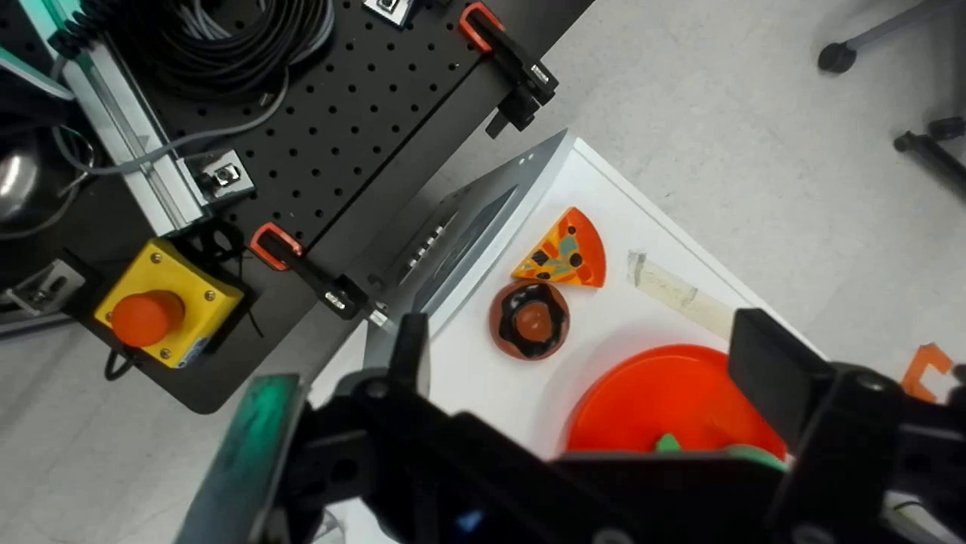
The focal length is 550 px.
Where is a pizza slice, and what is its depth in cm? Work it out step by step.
Location: (564, 259)
Edge pixels: (557, 283), (566, 210)
Apparent size = sqrt((566 - 557)^2 + (283 - 210)^2) = 74 px
Real size: about 5.4 cm
Distance = focal length * real size / apparent size = 550 * 5.4 / 74 = 40.1 cm
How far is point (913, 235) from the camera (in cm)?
143.1
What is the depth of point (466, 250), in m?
0.423
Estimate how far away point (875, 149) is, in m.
1.394
